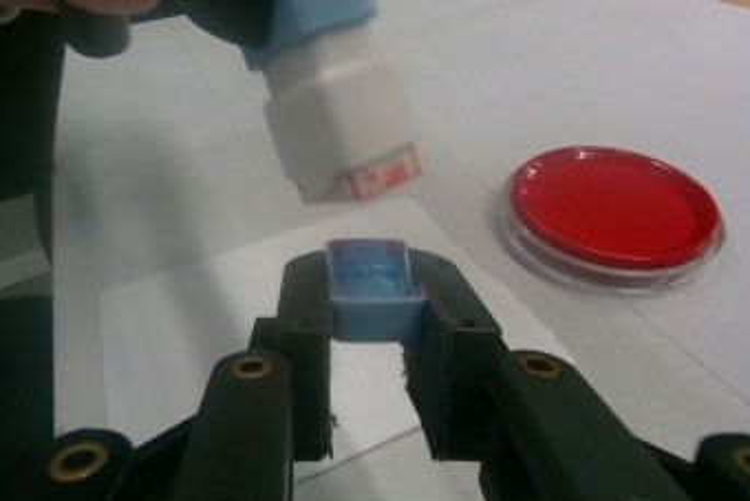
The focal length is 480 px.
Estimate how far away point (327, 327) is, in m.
0.076
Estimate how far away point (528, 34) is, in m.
0.353
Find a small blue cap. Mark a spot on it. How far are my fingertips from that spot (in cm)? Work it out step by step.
Where the fingertips would meet: pixel (361, 292), depth ≈ 11.2 cm
Small blue cap: pixel (371, 290), depth ≈ 9.1 cm
Forward = object depth − fingertip depth = 9.1 − 11.2 = -2.1 cm
Right of the fingertips ≈ 0.0 cm
Down from the fingertips ≈ -0.2 cm
Distance = √(forward² + right² + down²) = √((-2.1)² + 0.0² + (-0.2)²) = 2.1 cm
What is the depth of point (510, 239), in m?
0.202
